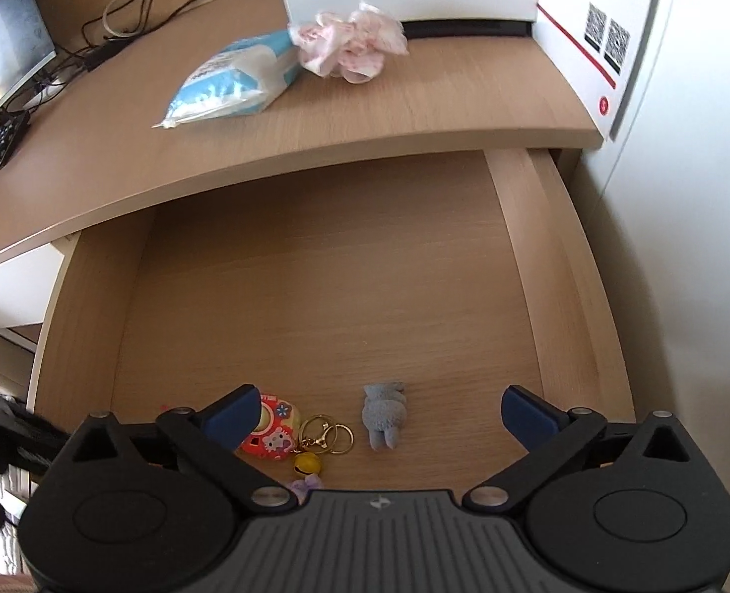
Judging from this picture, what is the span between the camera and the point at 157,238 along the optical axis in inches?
14.10

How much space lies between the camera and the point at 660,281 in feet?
0.520

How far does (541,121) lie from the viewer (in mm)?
194

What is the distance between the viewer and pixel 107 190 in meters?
0.232

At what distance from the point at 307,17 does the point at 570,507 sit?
318 millimetres

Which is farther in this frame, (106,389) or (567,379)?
(106,389)

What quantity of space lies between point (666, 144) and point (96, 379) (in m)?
0.449

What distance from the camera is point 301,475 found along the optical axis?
230 millimetres

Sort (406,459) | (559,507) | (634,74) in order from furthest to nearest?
1. (406,459)
2. (634,74)
3. (559,507)

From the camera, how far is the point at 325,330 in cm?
27.9

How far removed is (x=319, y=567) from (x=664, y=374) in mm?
209

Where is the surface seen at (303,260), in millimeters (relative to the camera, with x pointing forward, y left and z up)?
(311, 52, 30)

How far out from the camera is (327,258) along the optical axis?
12.09 inches

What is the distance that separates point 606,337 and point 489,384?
99 millimetres

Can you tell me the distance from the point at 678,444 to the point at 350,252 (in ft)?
0.884

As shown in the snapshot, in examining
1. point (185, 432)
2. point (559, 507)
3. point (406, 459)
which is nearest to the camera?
point (559, 507)

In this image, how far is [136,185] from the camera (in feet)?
0.730

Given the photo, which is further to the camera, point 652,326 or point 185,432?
point 652,326

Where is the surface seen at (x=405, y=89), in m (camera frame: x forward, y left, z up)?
(0.218, -0.025, 0.136)

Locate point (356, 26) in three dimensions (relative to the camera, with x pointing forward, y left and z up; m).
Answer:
(0.201, 0.008, 0.180)

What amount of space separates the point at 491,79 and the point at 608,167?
9.9cm

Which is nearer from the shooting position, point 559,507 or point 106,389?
point 559,507

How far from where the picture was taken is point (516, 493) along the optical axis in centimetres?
5.6
